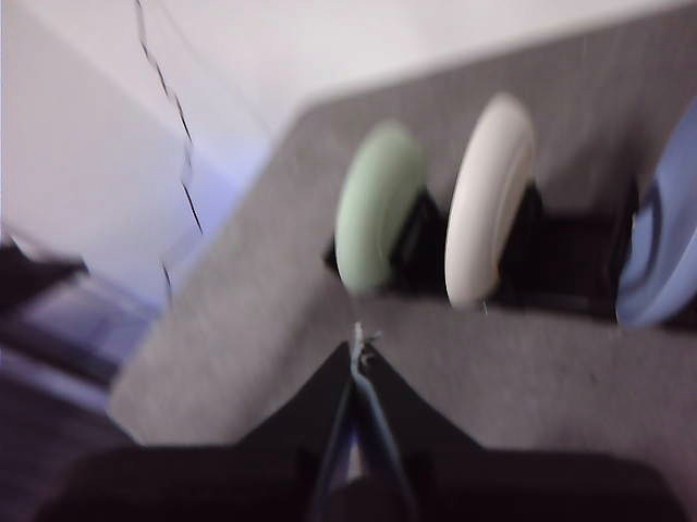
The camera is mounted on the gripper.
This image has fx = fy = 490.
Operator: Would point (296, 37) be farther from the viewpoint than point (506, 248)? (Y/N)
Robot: Y
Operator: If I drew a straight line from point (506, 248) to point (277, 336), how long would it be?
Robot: 364 millimetres
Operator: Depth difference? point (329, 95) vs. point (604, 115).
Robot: 492 millimetres
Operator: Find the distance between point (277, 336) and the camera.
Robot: 704 millimetres
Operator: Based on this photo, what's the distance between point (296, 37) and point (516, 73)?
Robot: 460 millimetres
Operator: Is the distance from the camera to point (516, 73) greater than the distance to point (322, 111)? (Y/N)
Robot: N
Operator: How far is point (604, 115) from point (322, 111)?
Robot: 618 millimetres
